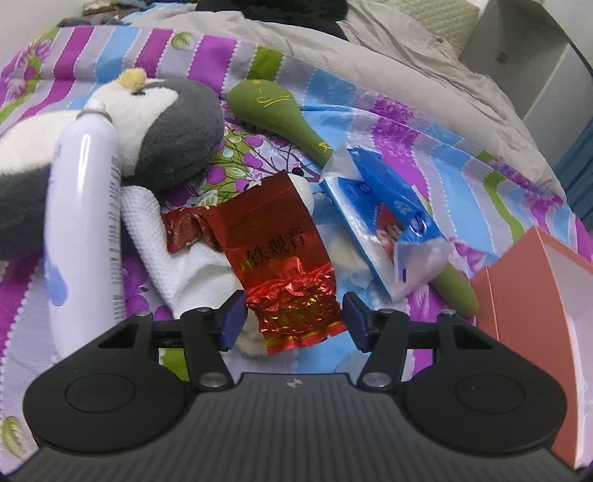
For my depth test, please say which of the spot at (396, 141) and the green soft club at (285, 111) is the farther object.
That would be the spot at (396, 141).
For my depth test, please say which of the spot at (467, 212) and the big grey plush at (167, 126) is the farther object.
That would be the spot at (467, 212).
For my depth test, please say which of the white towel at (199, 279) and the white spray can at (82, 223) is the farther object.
That would be the white towel.
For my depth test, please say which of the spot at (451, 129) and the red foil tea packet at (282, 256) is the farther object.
That would be the spot at (451, 129).
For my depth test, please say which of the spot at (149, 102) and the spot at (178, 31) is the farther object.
That would be the spot at (178, 31).
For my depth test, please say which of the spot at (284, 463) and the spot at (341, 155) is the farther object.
That would be the spot at (341, 155).
